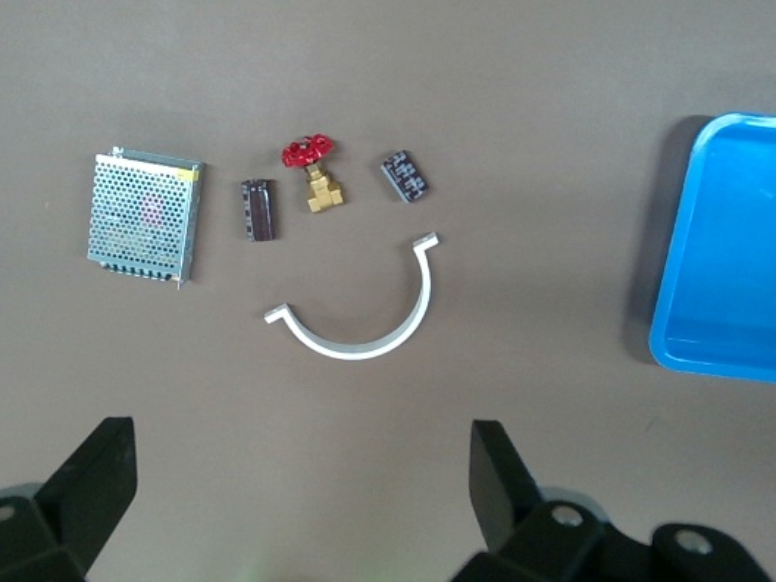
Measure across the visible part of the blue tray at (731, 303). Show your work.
Real size ~ 26.4 cm
Opposite edges: (726, 115), (726, 375)
Size in pixels = 375 - 115 = 260 px
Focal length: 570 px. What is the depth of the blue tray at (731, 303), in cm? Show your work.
Distance from the camera = focal length * real size / size in pixels = 570 * 26.4 / 260 = 57.9 cm
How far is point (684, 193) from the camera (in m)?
0.553
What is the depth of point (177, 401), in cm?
65.2
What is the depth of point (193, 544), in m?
0.689
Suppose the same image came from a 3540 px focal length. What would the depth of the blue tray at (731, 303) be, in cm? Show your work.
Distance from the camera = focal length * real size / size in pixels = 3540 * 26.4 / 260 = 359.4 cm
